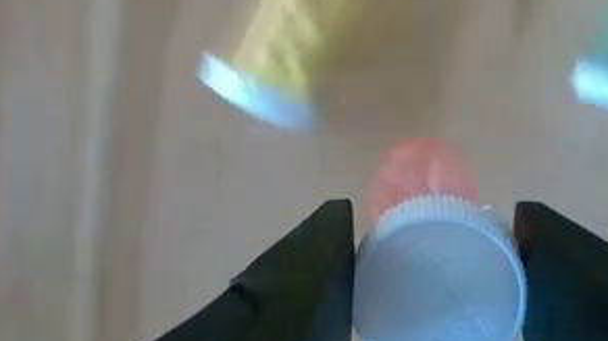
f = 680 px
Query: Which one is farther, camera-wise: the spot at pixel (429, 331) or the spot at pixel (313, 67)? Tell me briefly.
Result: The spot at pixel (313, 67).
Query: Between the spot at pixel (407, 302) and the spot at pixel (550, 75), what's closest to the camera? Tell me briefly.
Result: Closer: the spot at pixel (407, 302)
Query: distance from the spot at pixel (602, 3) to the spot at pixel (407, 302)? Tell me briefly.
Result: About 12.9 centimetres apart.
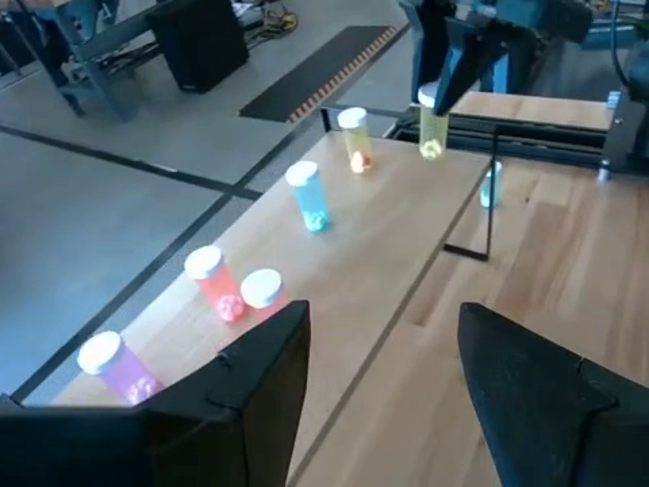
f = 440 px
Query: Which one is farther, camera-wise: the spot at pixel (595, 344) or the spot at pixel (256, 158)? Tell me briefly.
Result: The spot at pixel (256, 158).
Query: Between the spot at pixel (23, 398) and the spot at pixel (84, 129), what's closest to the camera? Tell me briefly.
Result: Closer: the spot at pixel (23, 398)
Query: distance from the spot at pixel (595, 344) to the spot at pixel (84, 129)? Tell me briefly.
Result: About 375.0 centimetres apart.
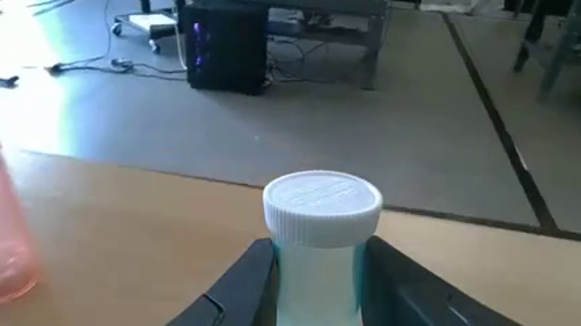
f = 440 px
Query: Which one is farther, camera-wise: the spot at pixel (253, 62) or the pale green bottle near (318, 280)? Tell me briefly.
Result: The spot at pixel (253, 62).
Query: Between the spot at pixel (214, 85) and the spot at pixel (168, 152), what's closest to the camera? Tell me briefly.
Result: Closer: the spot at pixel (168, 152)
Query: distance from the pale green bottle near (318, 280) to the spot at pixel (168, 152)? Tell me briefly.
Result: About 206.8 centimetres apart.
